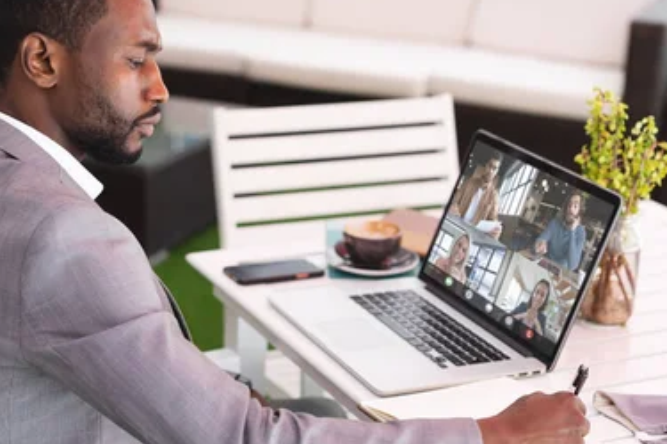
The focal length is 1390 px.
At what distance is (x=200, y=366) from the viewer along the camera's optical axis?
148cm

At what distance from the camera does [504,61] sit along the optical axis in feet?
17.8

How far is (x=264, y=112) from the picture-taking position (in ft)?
9.14

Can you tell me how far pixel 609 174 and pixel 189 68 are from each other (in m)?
3.62

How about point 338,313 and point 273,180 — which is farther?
point 273,180

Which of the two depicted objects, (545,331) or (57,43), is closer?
(57,43)

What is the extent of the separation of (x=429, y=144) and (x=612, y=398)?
1.17m

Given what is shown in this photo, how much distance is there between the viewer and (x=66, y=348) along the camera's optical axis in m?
1.45

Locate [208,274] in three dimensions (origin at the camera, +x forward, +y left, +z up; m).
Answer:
(2.30, 0.21, -0.09)

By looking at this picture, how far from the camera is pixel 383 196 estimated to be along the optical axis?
2.88m

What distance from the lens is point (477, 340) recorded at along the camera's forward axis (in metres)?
2.00

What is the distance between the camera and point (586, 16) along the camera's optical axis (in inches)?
212

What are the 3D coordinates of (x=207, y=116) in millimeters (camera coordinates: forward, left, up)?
(5066, 462, 387)

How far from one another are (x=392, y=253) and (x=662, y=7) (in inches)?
127

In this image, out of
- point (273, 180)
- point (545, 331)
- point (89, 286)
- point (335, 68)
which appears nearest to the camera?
point (89, 286)

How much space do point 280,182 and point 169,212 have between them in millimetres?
1666

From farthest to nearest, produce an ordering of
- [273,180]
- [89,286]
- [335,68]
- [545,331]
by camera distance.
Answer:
[335,68]
[273,180]
[545,331]
[89,286]

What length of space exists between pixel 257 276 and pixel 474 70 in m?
3.13

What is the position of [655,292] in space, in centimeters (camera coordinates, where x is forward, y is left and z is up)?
(231, -53, -12)

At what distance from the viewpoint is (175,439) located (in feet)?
4.82

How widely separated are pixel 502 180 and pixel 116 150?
25.4 inches

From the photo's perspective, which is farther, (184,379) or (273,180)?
(273,180)

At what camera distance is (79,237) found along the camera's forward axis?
147 centimetres
